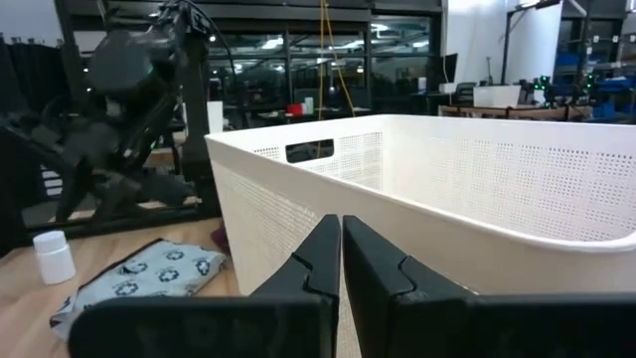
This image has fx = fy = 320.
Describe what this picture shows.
A black gripper points towards a large white perforated basket on a table, with a small white bottle, a patterned grey item and a blurry dark robot arm to the left, in a room with large windows.
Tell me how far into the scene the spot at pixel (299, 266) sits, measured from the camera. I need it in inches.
2.8 inches
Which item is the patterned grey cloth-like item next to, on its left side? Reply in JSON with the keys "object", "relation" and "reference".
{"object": "patterned grey cloth-like item", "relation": "next to", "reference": "small white bottle"}
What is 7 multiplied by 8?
7 multiplied by 8 is 56.
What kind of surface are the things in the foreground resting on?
They are resting on a light wood-coloured tabletop.
